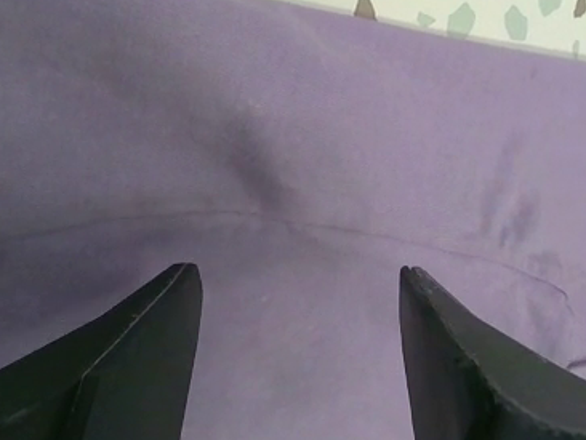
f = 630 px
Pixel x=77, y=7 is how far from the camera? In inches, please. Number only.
5.8
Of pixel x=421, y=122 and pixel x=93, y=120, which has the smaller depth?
pixel x=93, y=120
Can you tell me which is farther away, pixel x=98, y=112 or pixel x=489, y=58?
pixel x=489, y=58
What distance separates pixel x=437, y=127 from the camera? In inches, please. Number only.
8.7
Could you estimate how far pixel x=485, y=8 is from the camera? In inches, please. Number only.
8.8
